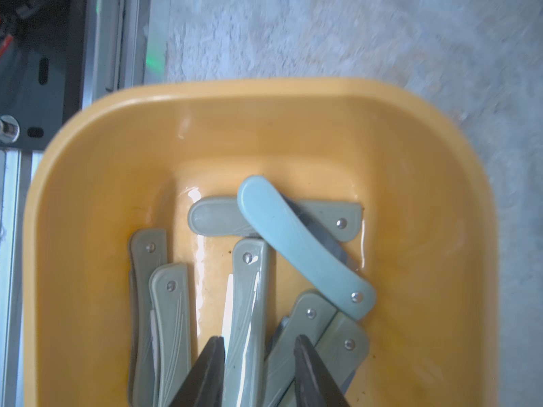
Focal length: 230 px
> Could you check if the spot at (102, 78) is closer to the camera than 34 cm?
yep
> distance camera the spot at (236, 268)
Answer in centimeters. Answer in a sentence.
Along the camera's viewing axis, the spot at (236, 268) is 12.4 cm out.
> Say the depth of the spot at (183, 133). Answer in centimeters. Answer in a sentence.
Relative to the camera, the spot at (183, 133) sits at a depth of 10.3 cm.
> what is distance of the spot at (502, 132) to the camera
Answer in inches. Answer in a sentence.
The camera is separated from the spot at (502, 132) by 6.0 in.
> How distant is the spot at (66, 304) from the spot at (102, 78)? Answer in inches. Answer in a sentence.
distance from the spot at (102, 78) to the spot at (66, 304) is roughly 5.5 in
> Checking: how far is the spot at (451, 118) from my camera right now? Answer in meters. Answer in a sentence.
From the lens, the spot at (451, 118) is about 0.153 m away.
